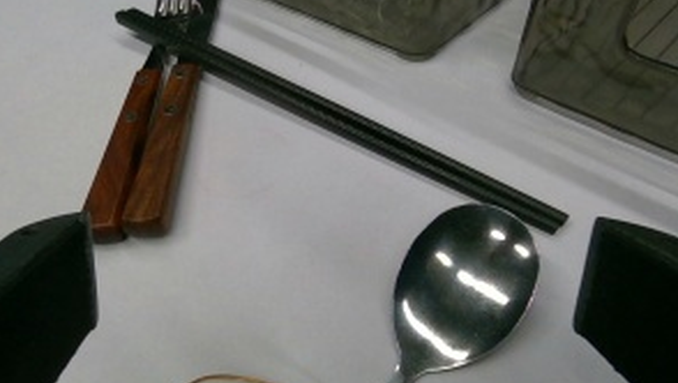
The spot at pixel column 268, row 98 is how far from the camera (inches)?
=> 8.8 inches.
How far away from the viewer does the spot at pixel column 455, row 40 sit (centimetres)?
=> 24.6 centimetres.
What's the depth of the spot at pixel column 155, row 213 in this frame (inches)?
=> 6.6 inches.
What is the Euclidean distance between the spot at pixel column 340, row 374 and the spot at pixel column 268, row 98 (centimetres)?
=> 13.0 centimetres.
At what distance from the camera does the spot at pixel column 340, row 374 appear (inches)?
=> 5.5 inches.
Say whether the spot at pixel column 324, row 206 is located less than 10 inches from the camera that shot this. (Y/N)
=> Y.
